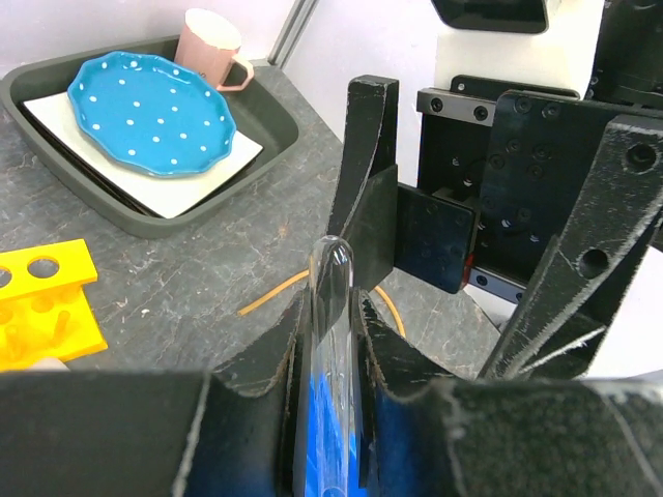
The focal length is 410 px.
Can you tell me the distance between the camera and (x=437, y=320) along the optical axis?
0.682 metres

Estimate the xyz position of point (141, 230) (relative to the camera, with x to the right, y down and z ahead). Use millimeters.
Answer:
(-222, -22, 457)

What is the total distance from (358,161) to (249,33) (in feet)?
2.341

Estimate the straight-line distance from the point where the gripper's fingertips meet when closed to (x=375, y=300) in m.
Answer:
0.490

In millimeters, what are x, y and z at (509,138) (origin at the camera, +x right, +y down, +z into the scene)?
(64, -42, 151)

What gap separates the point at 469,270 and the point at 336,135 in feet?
2.319

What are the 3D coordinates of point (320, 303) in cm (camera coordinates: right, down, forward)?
(-0.6, 1.9, 14.7)

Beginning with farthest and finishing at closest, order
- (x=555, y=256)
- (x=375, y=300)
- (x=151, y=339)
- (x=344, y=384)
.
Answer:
(x=375, y=300) → (x=151, y=339) → (x=344, y=384) → (x=555, y=256)

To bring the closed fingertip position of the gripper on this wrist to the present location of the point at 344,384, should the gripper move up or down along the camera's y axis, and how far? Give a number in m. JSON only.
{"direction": "down", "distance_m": 0.034}

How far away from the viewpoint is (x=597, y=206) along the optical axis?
0.122 meters

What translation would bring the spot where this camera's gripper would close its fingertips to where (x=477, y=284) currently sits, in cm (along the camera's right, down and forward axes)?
(6.9, -0.2, 4.8)

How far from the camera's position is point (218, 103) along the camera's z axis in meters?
0.579

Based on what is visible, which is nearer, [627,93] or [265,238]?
[627,93]

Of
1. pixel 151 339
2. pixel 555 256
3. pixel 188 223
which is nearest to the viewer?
pixel 555 256

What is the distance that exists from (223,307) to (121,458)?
482mm

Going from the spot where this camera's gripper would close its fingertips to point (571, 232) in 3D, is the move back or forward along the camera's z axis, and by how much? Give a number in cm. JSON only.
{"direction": "back", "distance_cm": 2.2}

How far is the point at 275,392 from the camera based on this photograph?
6.1cm

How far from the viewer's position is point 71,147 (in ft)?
1.515

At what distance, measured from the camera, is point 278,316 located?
1.730ft

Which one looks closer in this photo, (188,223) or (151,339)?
(151,339)

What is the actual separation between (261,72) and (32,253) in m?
0.606

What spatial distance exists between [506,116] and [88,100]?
510 mm

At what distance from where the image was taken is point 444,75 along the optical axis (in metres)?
0.170

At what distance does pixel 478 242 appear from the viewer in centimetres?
18.8

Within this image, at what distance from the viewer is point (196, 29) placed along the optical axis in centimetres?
56.8

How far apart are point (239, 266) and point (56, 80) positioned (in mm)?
313

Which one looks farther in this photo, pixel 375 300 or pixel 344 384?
pixel 375 300
